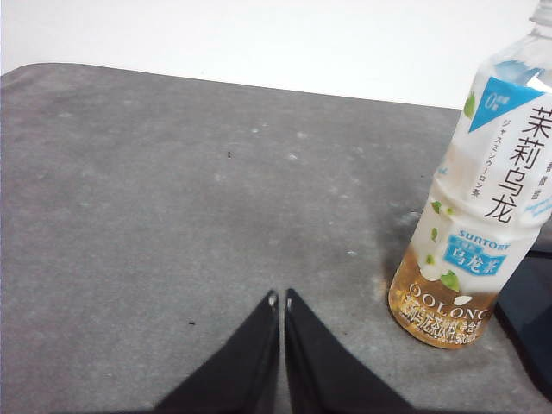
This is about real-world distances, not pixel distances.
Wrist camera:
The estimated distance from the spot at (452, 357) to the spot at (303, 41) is 54.5 cm.
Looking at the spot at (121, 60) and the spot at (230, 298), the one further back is the spot at (121, 60).
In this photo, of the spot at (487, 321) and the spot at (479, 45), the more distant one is the spot at (479, 45).
